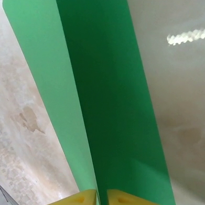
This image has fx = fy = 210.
Operator: in my own camera frame should I move up or down so I'm pointing straight at the sheet seen at (106, 97)
Tell me briefly.
Robot: In the picture, up.
Operator: How far away does the sheet seen at (106, 97) sit from the point where this was shot? Tell me briefly.
Robot: It's about 3 in away.
